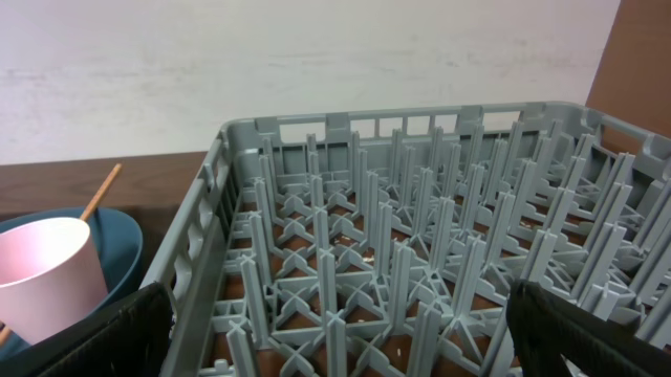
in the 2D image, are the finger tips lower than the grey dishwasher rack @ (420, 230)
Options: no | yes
yes
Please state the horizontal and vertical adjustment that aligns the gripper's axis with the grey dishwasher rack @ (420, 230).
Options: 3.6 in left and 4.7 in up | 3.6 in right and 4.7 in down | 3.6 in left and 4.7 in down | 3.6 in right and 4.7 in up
3.6 in right and 4.7 in down
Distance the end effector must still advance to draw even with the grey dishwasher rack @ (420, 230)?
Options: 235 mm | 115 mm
235 mm
